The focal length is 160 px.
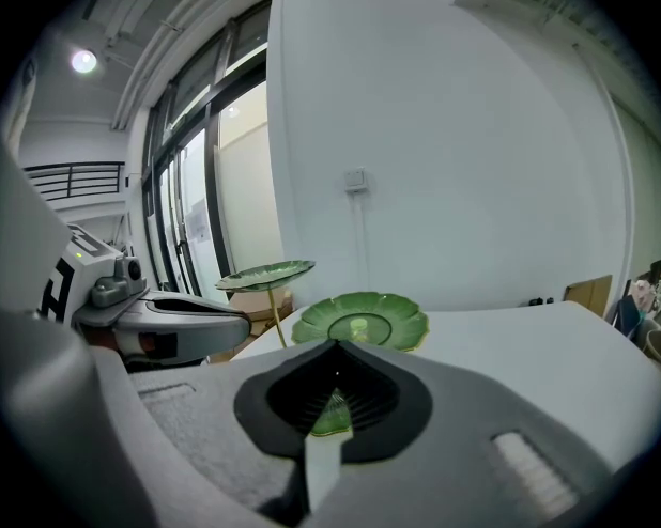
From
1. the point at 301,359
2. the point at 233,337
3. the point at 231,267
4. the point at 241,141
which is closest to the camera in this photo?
the point at 301,359

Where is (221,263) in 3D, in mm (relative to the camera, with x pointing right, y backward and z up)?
(-977, -1310, 2)

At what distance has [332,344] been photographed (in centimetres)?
9.8

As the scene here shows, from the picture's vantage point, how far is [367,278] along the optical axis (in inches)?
25.81

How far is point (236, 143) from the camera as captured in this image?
3.508ft

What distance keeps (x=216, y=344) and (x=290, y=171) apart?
0.72m

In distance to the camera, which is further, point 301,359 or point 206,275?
point 206,275

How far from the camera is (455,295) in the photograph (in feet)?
1.79

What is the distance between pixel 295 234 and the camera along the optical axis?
69.0 cm

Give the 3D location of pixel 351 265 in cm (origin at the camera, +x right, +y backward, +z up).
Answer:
(8.6, -66.5, -0.7)

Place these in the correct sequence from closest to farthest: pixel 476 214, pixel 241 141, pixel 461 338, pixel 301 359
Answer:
pixel 301 359 → pixel 461 338 → pixel 476 214 → pixel 241 141

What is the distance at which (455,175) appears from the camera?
0.45 meters

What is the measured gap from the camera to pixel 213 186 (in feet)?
3.91

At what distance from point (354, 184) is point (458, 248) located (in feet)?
1.50

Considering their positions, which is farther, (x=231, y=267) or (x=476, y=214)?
(x=231, y=267)

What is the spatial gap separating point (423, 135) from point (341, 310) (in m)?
0.66

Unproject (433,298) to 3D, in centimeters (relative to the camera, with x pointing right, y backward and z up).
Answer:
(41.5, -57.9, -14.2)

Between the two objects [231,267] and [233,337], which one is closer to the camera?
[233,337]

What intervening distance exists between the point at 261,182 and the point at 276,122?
1.750ft

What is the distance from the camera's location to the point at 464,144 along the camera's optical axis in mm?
402

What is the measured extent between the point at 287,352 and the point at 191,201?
207.1 cm

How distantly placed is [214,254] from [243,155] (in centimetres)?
93.1

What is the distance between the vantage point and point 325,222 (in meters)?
0.66
